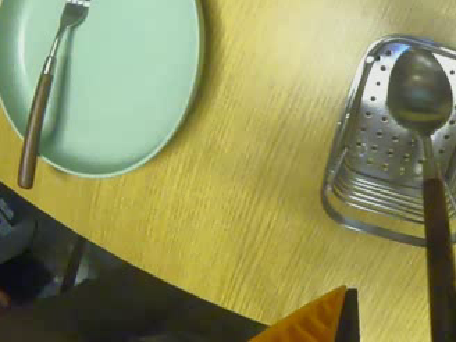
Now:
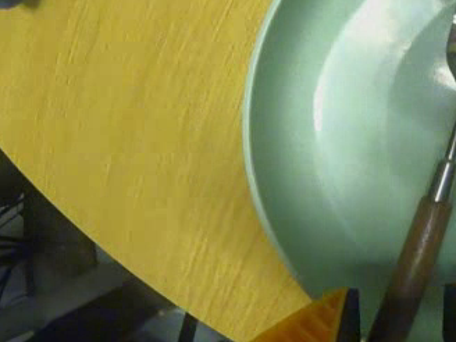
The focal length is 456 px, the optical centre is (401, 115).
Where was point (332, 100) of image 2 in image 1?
[25, 42]
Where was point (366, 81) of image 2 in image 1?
[35, 32]
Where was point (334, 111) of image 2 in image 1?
[26, 47]
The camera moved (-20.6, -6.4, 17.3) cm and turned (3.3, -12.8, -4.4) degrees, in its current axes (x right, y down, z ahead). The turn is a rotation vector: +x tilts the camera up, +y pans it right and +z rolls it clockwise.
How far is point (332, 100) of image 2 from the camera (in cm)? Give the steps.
Match in image 1: (25, 42)
Lens distortion: too large to triangulate
Estimated depth ≈ 16.4 cm
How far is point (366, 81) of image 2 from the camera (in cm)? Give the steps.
Match in image 1: (35, 32)
Lens distortion: too large to triangulate
Estimated depth ≈ 16.2 cm
